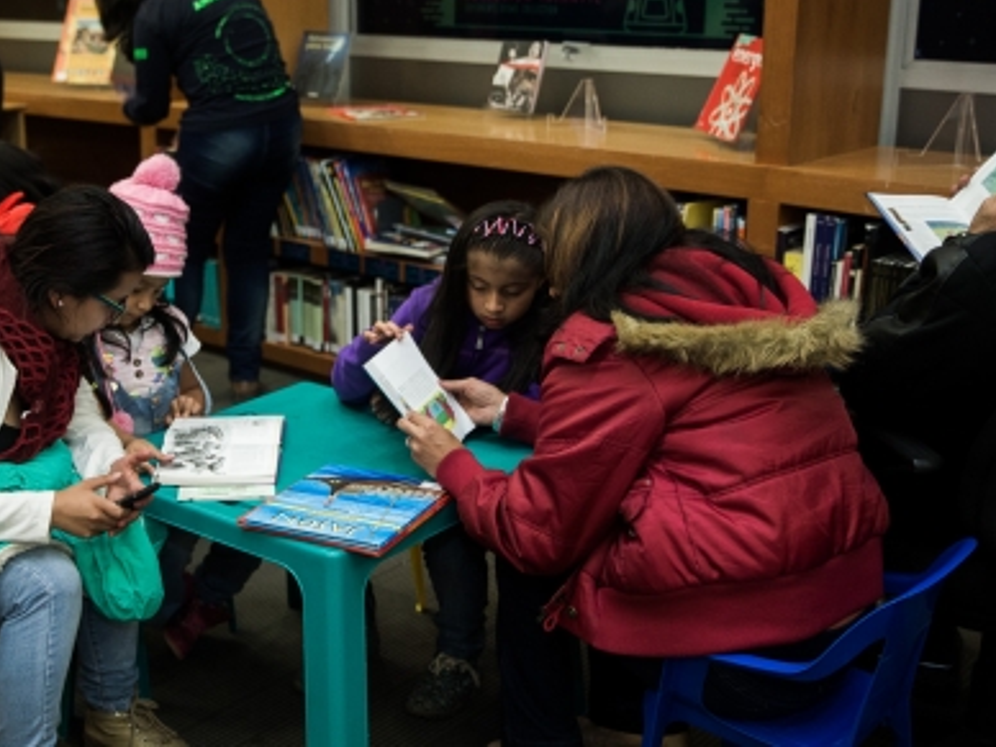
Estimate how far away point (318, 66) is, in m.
4.859
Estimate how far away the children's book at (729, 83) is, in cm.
381.6
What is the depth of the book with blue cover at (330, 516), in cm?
205.5
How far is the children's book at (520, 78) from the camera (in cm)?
449.2
